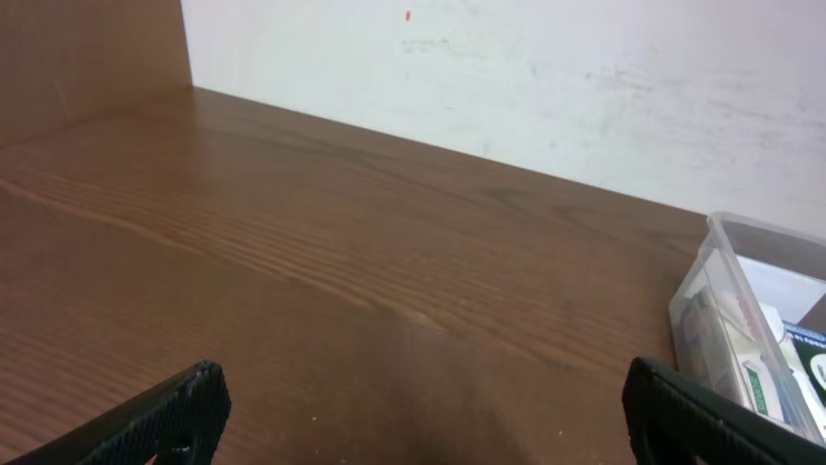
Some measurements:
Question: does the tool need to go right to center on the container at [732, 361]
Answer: Yep

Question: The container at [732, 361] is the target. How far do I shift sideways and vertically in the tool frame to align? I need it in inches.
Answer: The gripper should go 8.0 inches right and 4.7 inches down.

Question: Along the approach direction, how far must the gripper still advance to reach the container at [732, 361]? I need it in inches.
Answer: Something like 5.3 inches.

